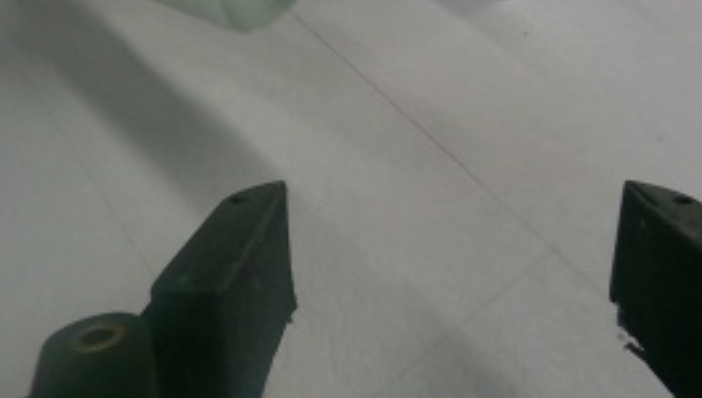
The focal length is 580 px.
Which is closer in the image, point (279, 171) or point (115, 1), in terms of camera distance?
point (279, 171)

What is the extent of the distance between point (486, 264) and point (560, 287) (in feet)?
0.070

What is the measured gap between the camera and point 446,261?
0.529ft

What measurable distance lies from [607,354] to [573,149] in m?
0.068

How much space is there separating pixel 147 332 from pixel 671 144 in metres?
0.176

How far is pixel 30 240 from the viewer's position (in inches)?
6.70

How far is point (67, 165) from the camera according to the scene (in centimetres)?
18.5

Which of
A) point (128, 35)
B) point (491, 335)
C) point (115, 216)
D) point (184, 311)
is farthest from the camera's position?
point (128, 35)

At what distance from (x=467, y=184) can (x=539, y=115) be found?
0.132 ft

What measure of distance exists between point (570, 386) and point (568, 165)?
7.1 centimetres

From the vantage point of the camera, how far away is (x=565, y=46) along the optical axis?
211 millimetres

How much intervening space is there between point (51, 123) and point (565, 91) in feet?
0.568

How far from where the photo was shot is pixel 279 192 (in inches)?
3.80

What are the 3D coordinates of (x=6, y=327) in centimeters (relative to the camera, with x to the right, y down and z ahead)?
(-8.8, 3.3, 15.5)

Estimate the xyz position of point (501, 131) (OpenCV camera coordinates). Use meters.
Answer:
(0.051, -0.022, 0.188)

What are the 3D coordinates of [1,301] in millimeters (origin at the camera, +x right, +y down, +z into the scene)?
(-91, 27, 160)

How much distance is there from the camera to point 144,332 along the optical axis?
0.223ft

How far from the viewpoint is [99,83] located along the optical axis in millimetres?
205

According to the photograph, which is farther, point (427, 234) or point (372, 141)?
point (372, 141)

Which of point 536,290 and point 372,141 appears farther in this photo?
point 372,141

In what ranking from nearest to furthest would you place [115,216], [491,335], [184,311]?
[184,311]
[491,335]
[115,216]

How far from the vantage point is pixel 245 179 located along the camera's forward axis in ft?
0.590

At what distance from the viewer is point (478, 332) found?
5.88 inches
